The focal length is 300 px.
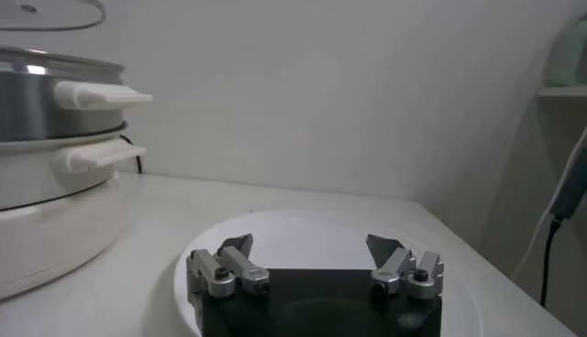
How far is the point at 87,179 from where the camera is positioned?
311mm

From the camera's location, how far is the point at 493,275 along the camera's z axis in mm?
409

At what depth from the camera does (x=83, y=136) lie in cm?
29.2

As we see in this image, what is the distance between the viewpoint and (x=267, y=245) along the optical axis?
1.321 feet

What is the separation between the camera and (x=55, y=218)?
0.287 metres

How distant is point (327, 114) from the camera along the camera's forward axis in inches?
25.05

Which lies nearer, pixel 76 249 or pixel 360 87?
pixel 76 249

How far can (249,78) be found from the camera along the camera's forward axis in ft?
2.026

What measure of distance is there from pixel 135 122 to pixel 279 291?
0.618 metres

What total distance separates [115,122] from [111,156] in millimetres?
67

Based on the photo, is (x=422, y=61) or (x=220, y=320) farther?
(x=422, y=61)

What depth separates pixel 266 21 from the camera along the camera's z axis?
59.3 cm

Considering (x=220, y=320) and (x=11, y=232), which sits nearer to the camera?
(x=220, y=320)

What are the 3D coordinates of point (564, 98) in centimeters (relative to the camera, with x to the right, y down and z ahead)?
(56.5, -15.1, 62.9)

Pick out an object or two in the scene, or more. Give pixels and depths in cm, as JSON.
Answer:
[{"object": "steamer", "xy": [56, 101], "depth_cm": 26.3}, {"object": "flat white plate", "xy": [303, 229], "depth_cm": 44.3}]

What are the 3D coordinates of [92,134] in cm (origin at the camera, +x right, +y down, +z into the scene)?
(-20.7, -3.6, 30.2)

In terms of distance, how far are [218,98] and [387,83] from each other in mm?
352

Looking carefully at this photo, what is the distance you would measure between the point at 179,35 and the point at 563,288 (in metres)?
0.949
